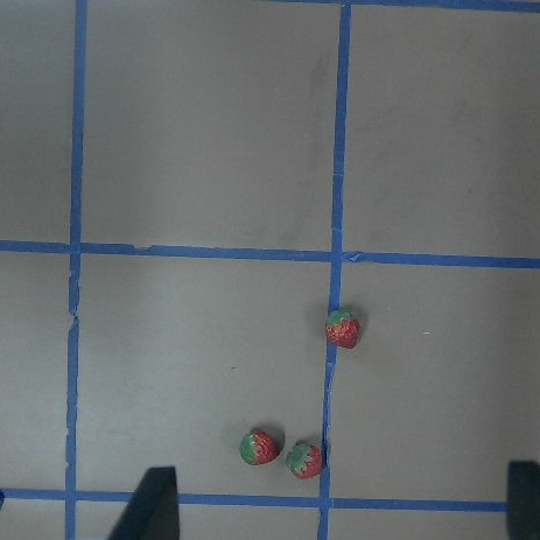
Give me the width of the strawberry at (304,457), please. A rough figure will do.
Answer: Around 3 centimetres across.
